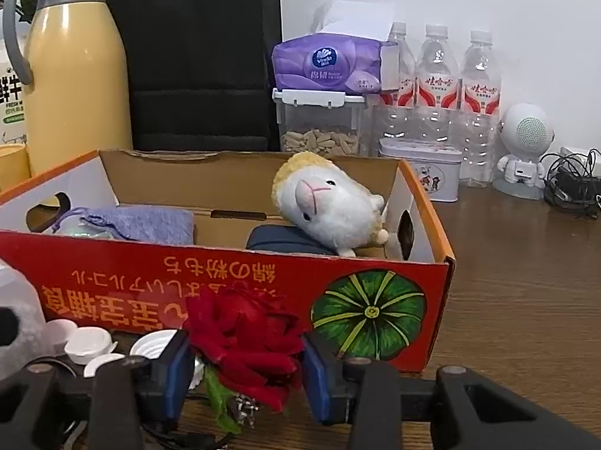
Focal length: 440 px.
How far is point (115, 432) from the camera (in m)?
0.07
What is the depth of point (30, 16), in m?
0.55
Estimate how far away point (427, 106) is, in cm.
54.0
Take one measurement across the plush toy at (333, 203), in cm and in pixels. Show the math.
Real span ≈ 4.9 cm
Endpoints: (311, 236), (351, 178)
Span in pixels = √((351 - 311)² + (236 - 178)²) = 70 px
